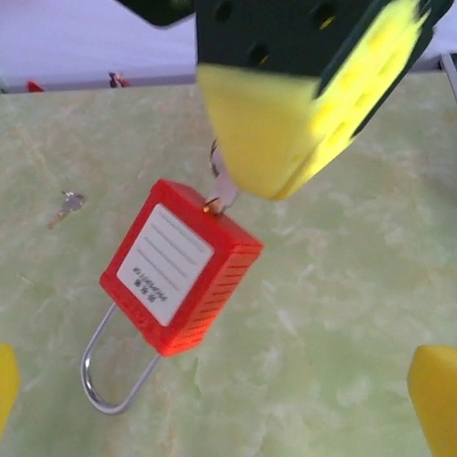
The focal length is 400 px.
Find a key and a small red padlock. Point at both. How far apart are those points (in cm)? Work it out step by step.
Key: at (73, 201), depth ≈ 43.8 cm
Small red padlock: at (183, 258), depth ≈ 12.2 cm
Offset in the image plane ≈ 14.4 cm
Depth offset = 43.8 - 12.2 = 31.6 cm
Total distance = sqrt(offset in the image plane^2 + depth offset^2) = sqrt(14.4^2 + 31.6^2) = 34.7 cm
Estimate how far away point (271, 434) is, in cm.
23.9
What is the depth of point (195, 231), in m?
0.121
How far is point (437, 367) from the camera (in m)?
0.083
